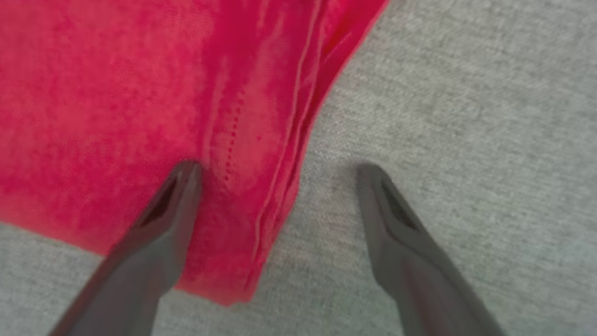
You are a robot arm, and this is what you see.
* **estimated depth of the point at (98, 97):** 8.9 centimeters
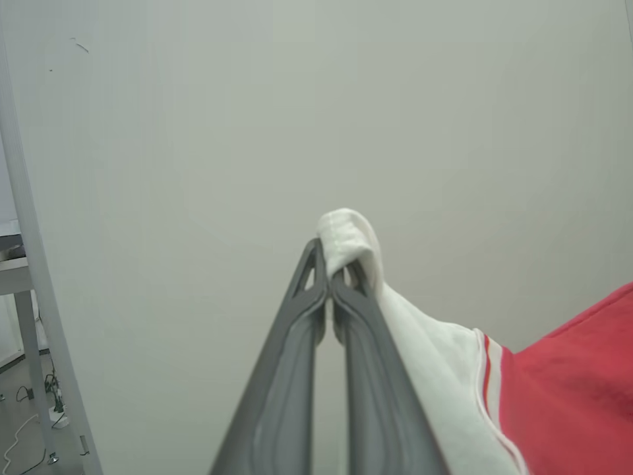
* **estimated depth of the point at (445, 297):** 59.5 centimeters
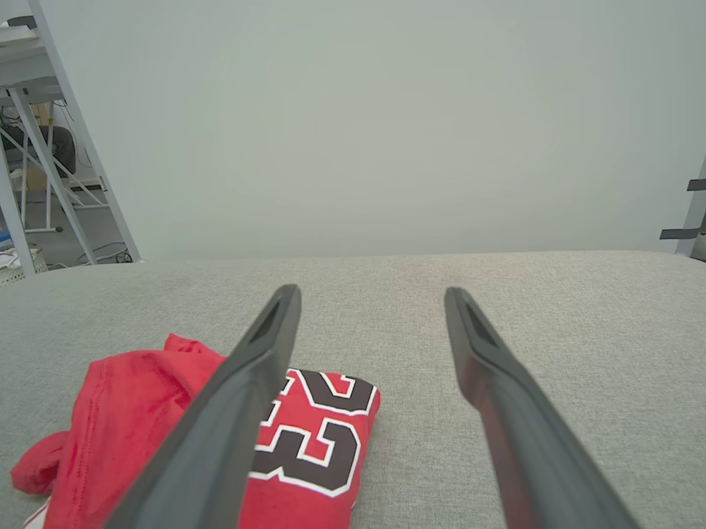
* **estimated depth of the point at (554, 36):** 53.9 centimeters
